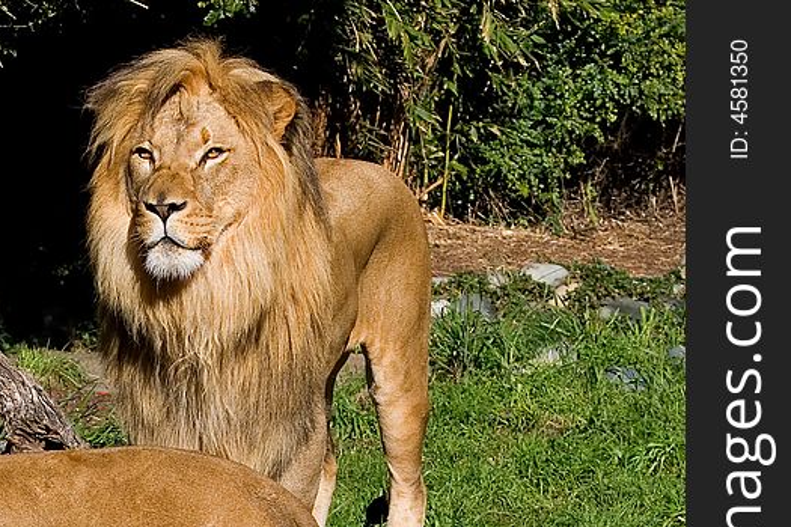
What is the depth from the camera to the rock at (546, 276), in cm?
2390.6
